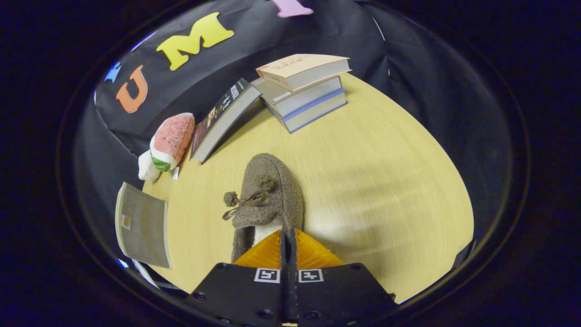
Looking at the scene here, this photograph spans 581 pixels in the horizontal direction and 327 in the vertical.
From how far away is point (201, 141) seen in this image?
0.320m

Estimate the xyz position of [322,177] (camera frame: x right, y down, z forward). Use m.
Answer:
(0.042, 0.020, 0.215)

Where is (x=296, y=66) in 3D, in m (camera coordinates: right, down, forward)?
(0.003, -0.261, 0.259)

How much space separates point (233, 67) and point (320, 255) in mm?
768

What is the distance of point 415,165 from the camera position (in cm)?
16.5

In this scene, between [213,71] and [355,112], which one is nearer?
[355,112]

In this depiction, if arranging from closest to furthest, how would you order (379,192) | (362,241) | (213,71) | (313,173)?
(362,241)
(379,192)
(313,173)
(213,71)

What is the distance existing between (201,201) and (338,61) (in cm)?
47.1

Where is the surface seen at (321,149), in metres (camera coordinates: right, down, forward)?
(0.046, -0.032, 0.249)

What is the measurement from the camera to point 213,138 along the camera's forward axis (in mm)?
328

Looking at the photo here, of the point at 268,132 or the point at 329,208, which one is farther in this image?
the point at 268,132

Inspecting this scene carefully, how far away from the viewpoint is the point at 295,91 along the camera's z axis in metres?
0.251

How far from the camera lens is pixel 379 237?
0.133 meters

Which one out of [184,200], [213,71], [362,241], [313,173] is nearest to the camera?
[362,241]

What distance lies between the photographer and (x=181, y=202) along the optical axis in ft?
0.992

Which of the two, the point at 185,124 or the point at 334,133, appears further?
the point at 185,124

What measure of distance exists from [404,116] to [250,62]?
65.4cm

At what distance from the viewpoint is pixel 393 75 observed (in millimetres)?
501

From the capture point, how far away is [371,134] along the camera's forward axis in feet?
0.759

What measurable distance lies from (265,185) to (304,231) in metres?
0.087

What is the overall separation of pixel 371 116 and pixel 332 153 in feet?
0.447

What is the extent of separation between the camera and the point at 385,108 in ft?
0.854

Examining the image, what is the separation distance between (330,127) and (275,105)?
11.8 cm
